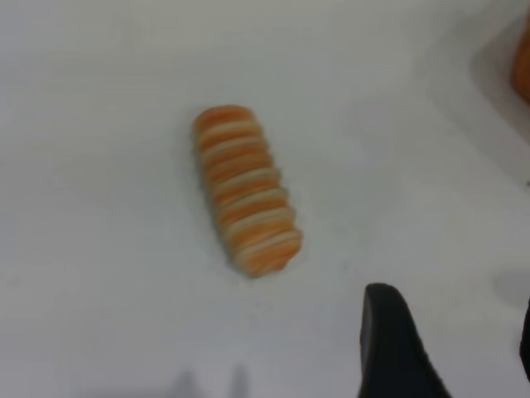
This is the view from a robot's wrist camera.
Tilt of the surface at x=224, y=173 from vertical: 64°
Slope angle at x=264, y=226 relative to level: 7°
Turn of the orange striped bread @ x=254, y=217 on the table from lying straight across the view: 71°
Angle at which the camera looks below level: 66°
